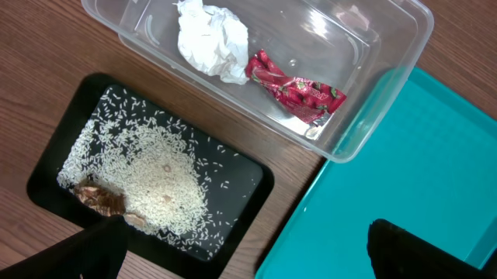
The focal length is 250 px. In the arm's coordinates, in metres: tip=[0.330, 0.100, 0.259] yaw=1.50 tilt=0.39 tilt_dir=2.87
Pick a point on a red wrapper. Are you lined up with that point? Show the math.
Red wrapper: pixel (309, 98)
Going straight down, the gripper lands at: (233, 150)
Offset right in the picture ≈ 0.091 m
Offset up in the picture ≈ 0.070 m
Picture right, in the arm's axes = (cos(yaw), sin(yaw)) = (cos(1.50), sin(1.50)) = (0.071, 0.997)
Picture up, in the arm's axes = (-sin(yaw), cos(yaw)) = (-0.997, 0.071)
Move = offset right × picture right + offset up × picture up = 0.091 × (0.071, 0.997) + 0.070 × (-0.997, 0.071) = (-0.063, 0.096) m
Target = tip + move = (0.330, 0.100) + (-0.063, 0.096) = (0.267, 0.196) m
Distance to move = √((-0.063)² + 0.096²) = 0.115 m
Lined up (within 0.02 m)? 0.115 ≥ 0.02, so no
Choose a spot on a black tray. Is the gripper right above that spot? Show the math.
Black tray: pixel (238, 201)
Going straight down, the gripper lands at: (233, 150)
Offset right in the picture ≈ 0.008 m
Offset up in the picture ≈ -0.075 m
Picture right, in the arm's axes = (cos(yaw), sin(yaw)) = (cos(1.50), sin(1.50)) = (0.071, 0.997)
Picture up, in the arm's axes = (-sin(yaw), cos(yaw)) = (-0.997, 0.071)
Move = offset right × picture right + offset up × picture up = 0.008 × (0.071, 0.997) + (-0.075) × (-0.997, 0.071) = (0.075, 0.003) m
Target = tip + move = (0.330, 0.100) + (0.075, 0.003) = (0.405, 0.103) m
Distance to move = √(0.075² + 0.003²) = 0.075 m
Lined up (within 0.02 m)? 0.075 ≥ 0.02, so no
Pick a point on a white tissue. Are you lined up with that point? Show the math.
White tissue: pixel (213, 39)
Going straight down, the gripper lands at: (233, 150)
Offset right in the picture ≈ -0.026 m
Offset up in the picture ≈ 0.140 m
Picture right, in the arm's axes = (cos(yaw), sin(yaw)) = (cos(1.50), sin(1.50)) = (0.071, 0.997)
Picture up, in the arm's axes = (-sin(yaw), cos(yaw)) = (-0.997, 0.071)
Move = offset right × picture right + offset up × picture up = -0.026 × (0.071, 0.997) + 0.140 × (-0.997, 0.071) = (-0.141, -0.016) m
Target = tip + move = (0.330, 0.100) + (-0.141, -0.016) = (0.189, 0.084) m
Distance to move = √((-0.141)² + (-0.016)²) = 0.142 m
Lined up (within 0.02 m)? 0.142 ≥ 0.02, so no
